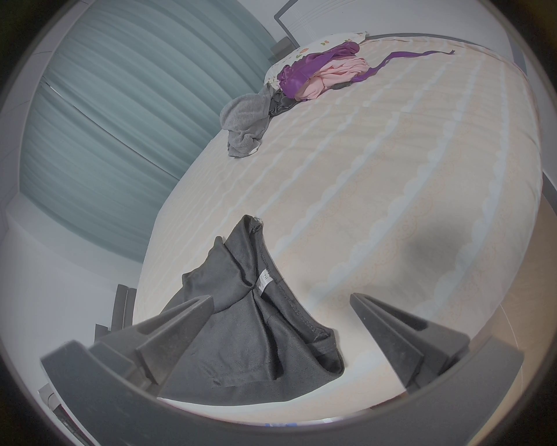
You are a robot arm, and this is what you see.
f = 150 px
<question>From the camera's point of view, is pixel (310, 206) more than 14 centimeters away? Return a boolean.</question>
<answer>true</answer>
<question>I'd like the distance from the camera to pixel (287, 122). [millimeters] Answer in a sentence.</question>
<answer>From the lens, pixel (287, 122) is about 346 millimeters away.</answer>
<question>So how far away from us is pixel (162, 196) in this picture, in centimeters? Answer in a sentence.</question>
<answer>From the viewpoint of this photo, pixel (162, 196) is 145 centimeters away.</answer>
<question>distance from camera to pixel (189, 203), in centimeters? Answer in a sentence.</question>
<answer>The depth of pixel (189, 203) is 56 centimeters.</answer>
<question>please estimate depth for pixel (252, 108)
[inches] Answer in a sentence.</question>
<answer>The estimated depth of pixel (252, 108) from the camera is 15 inches.</answer>
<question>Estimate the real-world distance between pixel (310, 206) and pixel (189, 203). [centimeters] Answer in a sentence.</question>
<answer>The Euclidean distance from pixel (310, 206) to pixel (189, 203) measures 55 centimeters.</answer>
